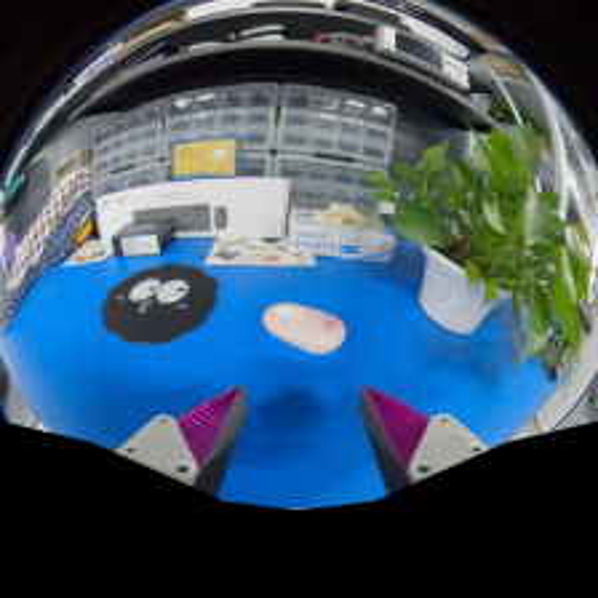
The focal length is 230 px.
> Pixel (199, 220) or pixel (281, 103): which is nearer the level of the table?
Pixel (199, 220).
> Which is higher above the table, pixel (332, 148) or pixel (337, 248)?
Pixel (332, 148).
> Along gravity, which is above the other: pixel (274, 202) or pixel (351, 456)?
Pixel (274, 202).
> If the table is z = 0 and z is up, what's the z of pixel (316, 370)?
0.00 m.
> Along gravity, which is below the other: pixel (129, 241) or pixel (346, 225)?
Pixel (129, 241).
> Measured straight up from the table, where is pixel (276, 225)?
0.04 m.
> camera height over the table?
0.21 m.
